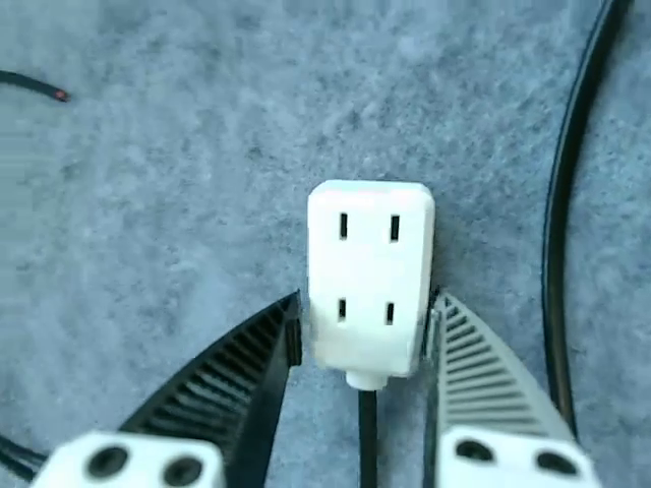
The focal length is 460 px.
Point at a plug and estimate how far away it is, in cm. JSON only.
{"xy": [369, 228], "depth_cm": 10.9}
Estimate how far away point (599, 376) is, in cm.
11.9
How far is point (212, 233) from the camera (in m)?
0.14
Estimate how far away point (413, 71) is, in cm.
11.6
